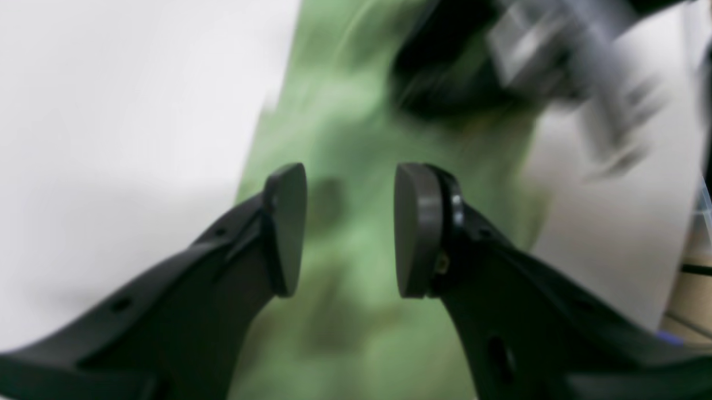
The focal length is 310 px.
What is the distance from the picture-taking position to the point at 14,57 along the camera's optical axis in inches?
8.06

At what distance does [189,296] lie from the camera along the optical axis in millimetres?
66

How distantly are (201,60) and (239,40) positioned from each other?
0.028 m

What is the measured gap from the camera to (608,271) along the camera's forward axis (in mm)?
190

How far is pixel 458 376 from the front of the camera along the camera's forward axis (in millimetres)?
194

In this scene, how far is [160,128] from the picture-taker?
0.660 ft

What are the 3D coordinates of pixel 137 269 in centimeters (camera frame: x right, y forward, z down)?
(-14.0, 19.9, 4.5)

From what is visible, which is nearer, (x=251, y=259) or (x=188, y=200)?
(x=251, y=259)

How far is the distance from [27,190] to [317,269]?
199 mm

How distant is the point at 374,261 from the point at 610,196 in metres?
0.152

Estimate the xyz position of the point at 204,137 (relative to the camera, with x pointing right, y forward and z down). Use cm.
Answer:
(-9.7, 20.1, -4.0)

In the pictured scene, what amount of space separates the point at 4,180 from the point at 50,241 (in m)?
0.052

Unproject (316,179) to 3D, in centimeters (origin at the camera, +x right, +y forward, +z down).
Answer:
(-2.5, 19.8, -1.3)

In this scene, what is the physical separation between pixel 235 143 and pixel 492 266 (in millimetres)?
174

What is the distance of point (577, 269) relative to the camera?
19.1 cm

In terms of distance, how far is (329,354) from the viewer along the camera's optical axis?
197 millimetres

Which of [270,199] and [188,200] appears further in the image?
[188,200]

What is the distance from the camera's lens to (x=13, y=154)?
20.4cm

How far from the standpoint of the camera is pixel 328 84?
0.199 m

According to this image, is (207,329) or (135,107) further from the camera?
(135,107)

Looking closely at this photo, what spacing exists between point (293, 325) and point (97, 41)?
0.740ft
